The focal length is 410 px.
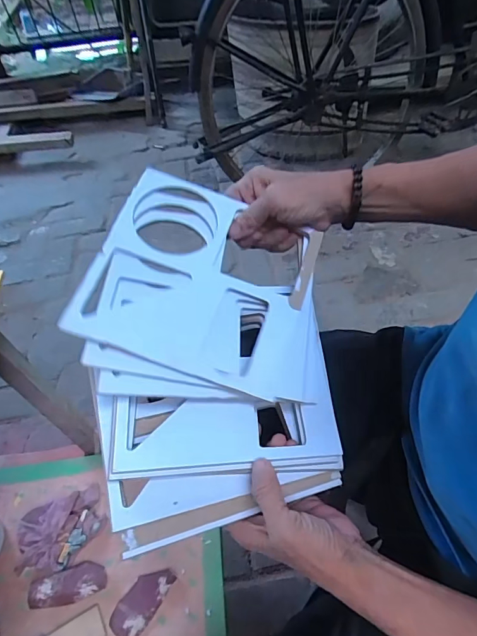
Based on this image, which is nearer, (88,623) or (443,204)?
(443,204)

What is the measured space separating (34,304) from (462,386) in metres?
1.295

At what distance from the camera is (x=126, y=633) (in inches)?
19.98

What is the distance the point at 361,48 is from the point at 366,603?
148.1 centimetres

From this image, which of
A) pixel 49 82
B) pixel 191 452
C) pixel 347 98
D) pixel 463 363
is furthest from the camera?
pixel 49 82

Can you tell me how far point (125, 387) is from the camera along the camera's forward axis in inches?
14.34

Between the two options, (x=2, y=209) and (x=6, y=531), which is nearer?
(x=6, y=531)

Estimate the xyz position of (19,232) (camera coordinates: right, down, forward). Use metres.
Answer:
(-0.818, -0.311, 1.589)

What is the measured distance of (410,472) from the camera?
1.260 ft

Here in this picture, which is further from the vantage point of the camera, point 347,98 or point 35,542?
point 347,98

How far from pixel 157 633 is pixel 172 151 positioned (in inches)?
69.56

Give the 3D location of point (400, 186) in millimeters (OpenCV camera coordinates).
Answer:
(165, -131, 422)

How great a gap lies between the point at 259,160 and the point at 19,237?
3.213 feet

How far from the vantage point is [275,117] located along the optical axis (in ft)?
4.916

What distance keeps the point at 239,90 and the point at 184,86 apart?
0.568 m

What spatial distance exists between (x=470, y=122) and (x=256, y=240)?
1.393 meters

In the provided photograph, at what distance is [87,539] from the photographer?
1.936 ft

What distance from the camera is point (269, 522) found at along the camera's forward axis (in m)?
0.305

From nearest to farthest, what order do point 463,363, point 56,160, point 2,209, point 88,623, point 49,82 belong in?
point 463,363
point 88,623
point 2,209
point 56,160
point 49,82

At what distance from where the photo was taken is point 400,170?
0.423m

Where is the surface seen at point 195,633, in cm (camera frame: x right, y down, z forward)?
(-5.6, 41.9, 50.4)

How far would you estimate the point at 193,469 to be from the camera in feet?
1.134

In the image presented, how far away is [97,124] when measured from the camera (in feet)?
6.782
